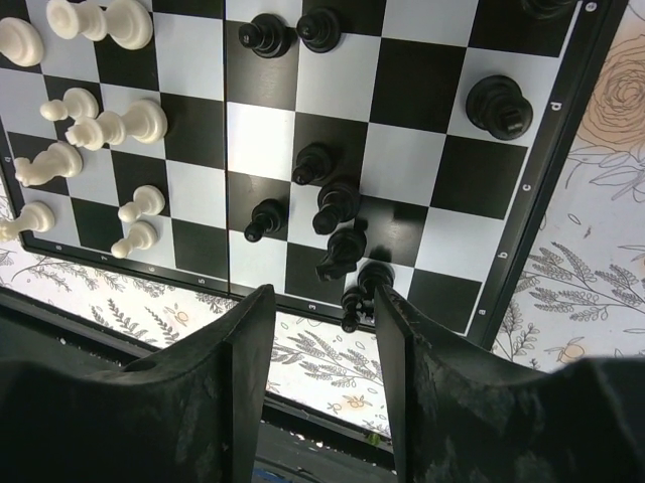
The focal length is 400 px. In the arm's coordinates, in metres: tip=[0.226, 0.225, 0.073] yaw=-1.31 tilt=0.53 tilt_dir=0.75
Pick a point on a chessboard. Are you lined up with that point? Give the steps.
Chessboard: pixel (450, 191)
Spot straight below the gripper: (339, 264)
Error right in the picture ≈ 0.045 m
Error up in the picture ≈ 0.032 m
Picture right, in the arm's axes = (cos(yaw), sin(yaw)) = (cos(-1.31), sin(-1.31)) = (0.258, -0.966)
Picture up, in the arm's axes = (-sin(yaw), cos(yaw)) = (0.966, 0.258)
Move = error right * picture right + error up * picture up = 0.045 * (0.258, -0.966) + 0.032 * (0.966, 0.258) = (0.043, -0.035) m
New position = tip + move = (0.226, 0.225) + (0.043, -0.035) = (0.269, 0.190) m
Length of the move = sqrt(0.043^2 + (-0.035)^2) = 0.055 m
Lined up (within 0.02 m)? 0.055 >= 0.02, so no
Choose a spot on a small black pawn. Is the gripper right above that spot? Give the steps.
Small black pawn: pixel (318, 27)
Spot straight below the gripper: (339, 264)
Error right in the picture ≈ -0.006 m
Error up in the picture ≈ 0.093 m
Picture right, in the arm's axes = (cos(yaw), sin(yaw)) = (cos(-1.31), sin(-1.31)) = (0.258, -0.966)
Picture up, in the arm's axes = (-sin(yaw), cos(yaw)) = (0.966, 0.258)
Move = error right * picture right + error up * picture up = -0.006 * (0.258, -0.966) + 0.093 * (0.966, 0.258) = (0.088, 0.030) m
New position = tip + move = (0.226, 0.225) + (0.088, 0.030) = (0.314, 0.255) m
Length of the move = sqrt(0.088^2 + 0.030^2) = 0.093 m
Lined up (within 0.02 m)? 0.093 >= 0.02, so no
